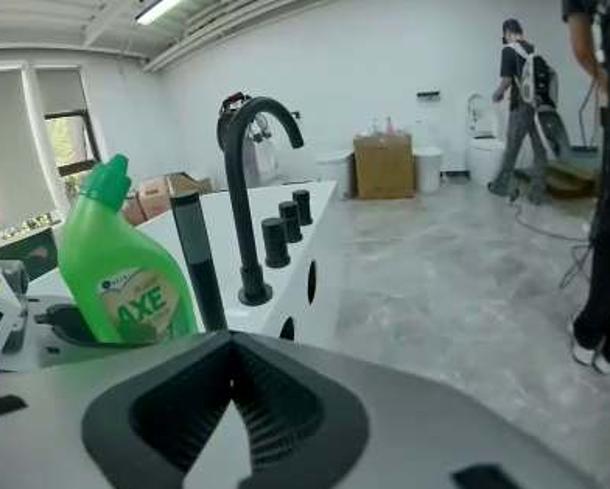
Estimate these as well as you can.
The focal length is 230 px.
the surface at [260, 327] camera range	0.28m.
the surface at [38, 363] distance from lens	0.07m.
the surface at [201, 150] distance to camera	3.49m.
